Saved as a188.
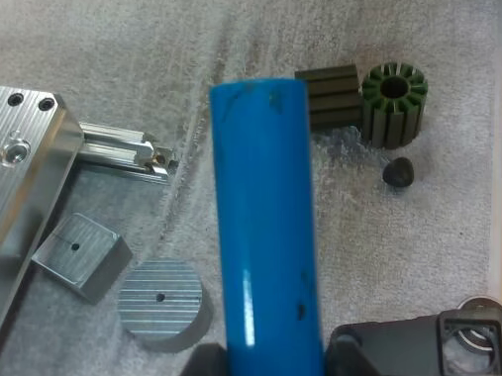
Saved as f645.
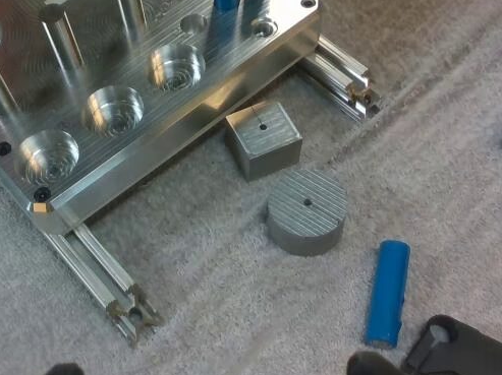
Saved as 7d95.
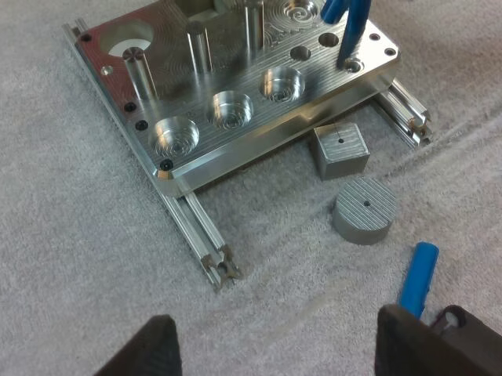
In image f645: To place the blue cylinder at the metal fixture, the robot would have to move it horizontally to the left in the image.
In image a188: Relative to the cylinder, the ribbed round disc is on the left in the image.
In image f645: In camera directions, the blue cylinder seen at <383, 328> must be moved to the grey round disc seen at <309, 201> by 0.036 m left, 0.074 m up and 0.030 m forward.
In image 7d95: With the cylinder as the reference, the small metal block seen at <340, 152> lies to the right in the picture.
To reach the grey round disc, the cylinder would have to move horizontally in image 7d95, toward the right.
